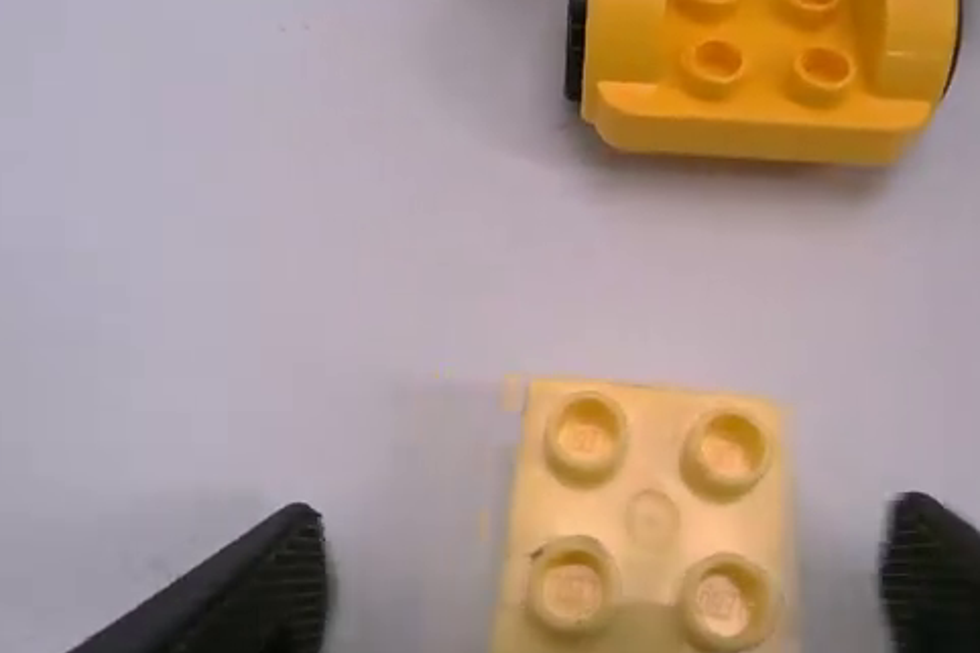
What lateral offset separates the yellow block at (647, 613) from the gripper's fingertips?
=> The lateral offset of the yellow block at (647, 613) from the gripper fingertips is 4 millimetres to the right.
How far off is the yellow block at (647, 613) from whoever took this picture?
=> From the viewpoint of this photo, the yellow block at (647, 613) is 83 millimetres away.
